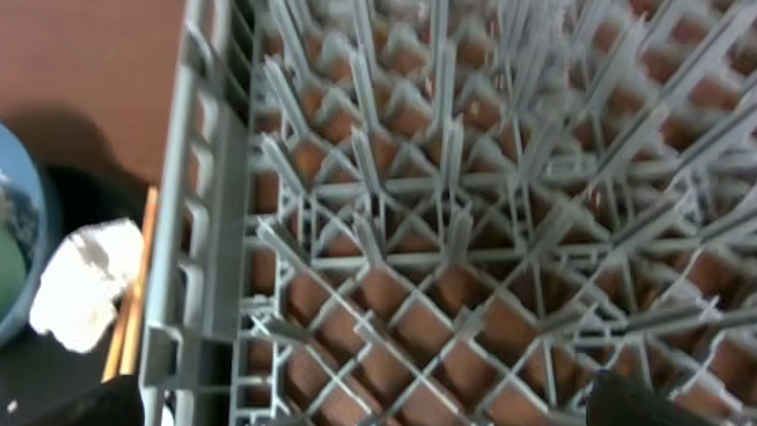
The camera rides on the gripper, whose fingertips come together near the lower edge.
how far sideways is the dishwasher rack located at (x=477, y=276) from the tool tip
A. right: 7.6 cm B. left: 7.6 cm
A.
How far does the TCP still need to travel forward to reach the level of the dishwasher rack located at (x=477, y=276)?
A. 10.7 cm B. 19.2 cm C. 34.7 cm
B.
Please estimate how far the chopsticks located at (x=133, y=298) lies ahead of the gripper tips along its pointing axis.
A. 20.8 cm B. 42.7 cm
A.
Give the lateral move that would center the gripper on the chopsticks located at (x=133, y=298).
A. left: 16.8 cm B. right: 16.8 cm
A.
